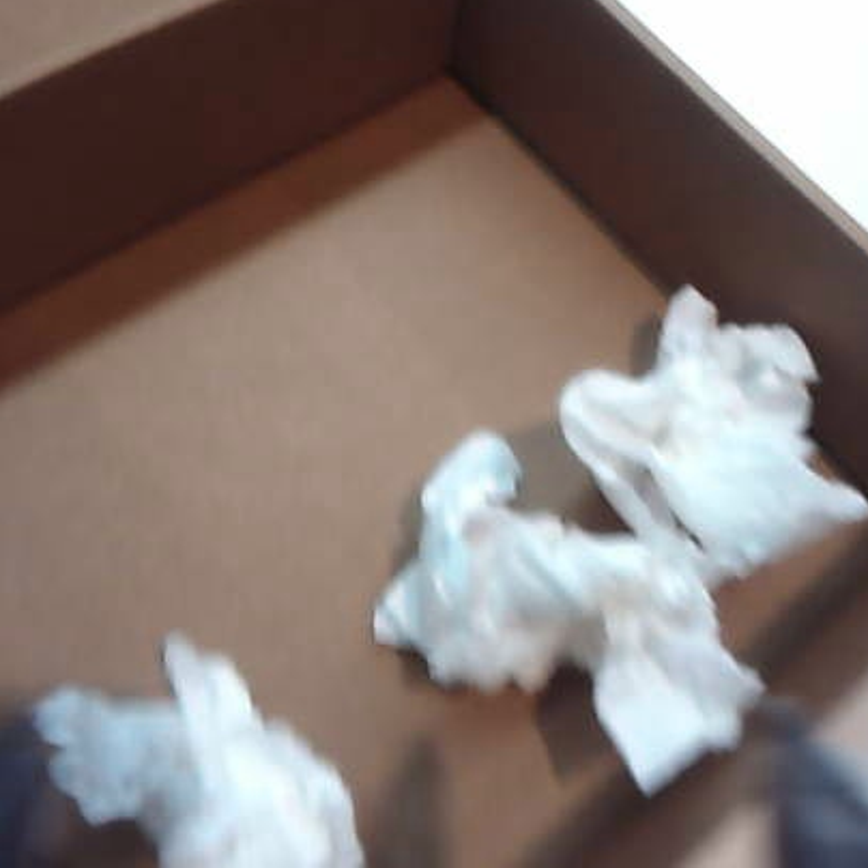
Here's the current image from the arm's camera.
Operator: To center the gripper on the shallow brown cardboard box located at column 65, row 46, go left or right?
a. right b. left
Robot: b. left
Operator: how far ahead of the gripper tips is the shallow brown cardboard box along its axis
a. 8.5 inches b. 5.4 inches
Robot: b. 5.4 inches
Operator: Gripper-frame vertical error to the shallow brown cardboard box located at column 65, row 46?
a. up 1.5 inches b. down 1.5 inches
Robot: a. up 1.5 inches
